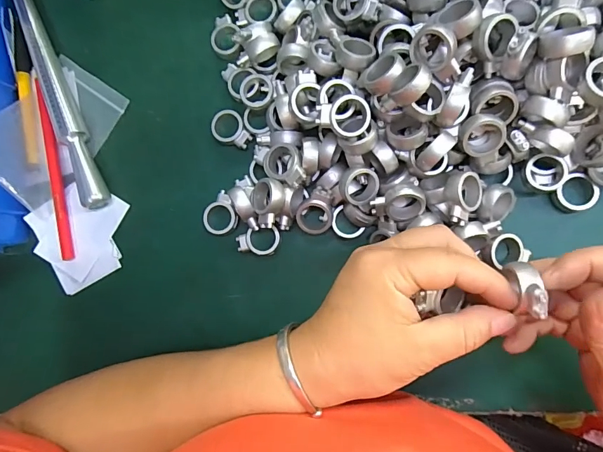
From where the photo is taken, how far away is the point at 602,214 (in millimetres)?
259

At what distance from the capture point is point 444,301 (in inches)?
8.27

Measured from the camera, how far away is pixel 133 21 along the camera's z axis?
12.75 inches

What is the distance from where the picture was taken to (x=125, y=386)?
0.730 ft

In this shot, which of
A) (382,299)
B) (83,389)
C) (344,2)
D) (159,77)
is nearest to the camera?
(382,299)

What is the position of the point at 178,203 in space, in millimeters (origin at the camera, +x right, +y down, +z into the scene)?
(-99, -18, 312)

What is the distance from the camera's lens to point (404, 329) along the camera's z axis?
0.183 m

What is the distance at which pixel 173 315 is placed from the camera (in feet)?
1.005

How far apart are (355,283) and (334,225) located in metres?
0.095

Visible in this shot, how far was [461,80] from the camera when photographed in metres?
0.227

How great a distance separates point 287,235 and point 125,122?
16.9cm

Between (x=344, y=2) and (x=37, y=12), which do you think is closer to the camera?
(x=344, y=2)

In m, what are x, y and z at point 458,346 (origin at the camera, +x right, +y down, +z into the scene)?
(0.076, 0.059, 0.187)

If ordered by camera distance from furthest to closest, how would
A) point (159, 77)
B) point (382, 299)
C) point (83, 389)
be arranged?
point (159, 77), point (83, 389), point (382, 299)

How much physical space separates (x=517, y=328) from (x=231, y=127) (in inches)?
9.28

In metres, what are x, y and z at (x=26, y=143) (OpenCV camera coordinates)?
(-0.229, -0.068, 0.322)

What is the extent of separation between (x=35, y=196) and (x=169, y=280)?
129 millimetres

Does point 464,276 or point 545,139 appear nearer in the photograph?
point 464,276

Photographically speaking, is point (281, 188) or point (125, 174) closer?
point (281, 188)

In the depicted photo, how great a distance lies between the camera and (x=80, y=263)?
0.316 m

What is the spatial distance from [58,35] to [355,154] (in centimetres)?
28.3

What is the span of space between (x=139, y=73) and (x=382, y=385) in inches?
11.71

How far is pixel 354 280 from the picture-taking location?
0.192 meters
